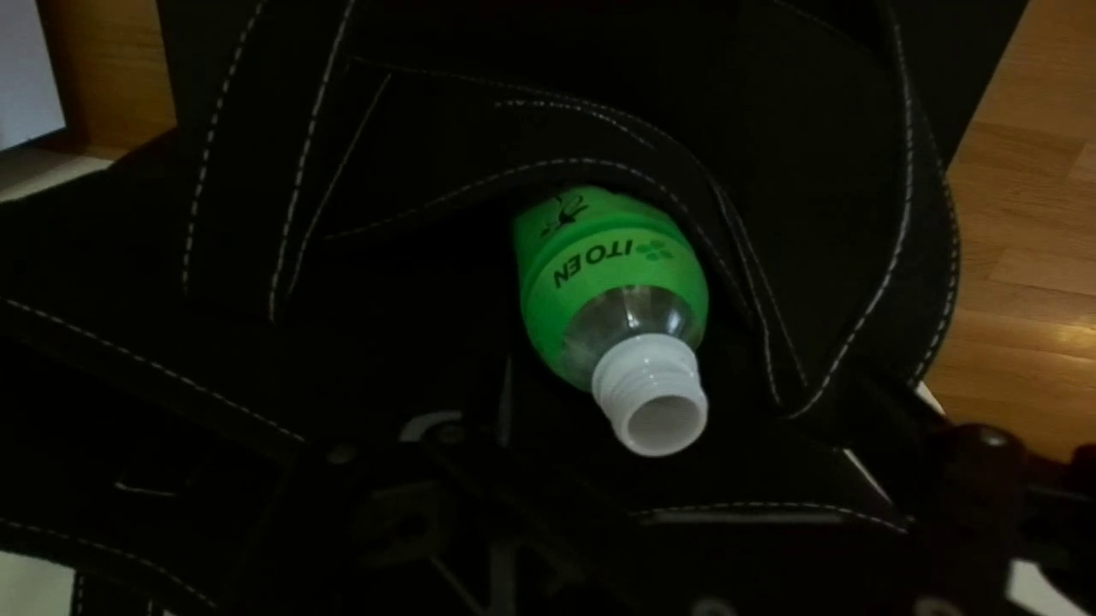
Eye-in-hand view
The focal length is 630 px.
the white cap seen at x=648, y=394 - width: 2.7 centimeters
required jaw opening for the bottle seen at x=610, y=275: 5.8 centimeters
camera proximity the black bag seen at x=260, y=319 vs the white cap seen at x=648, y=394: The white cap
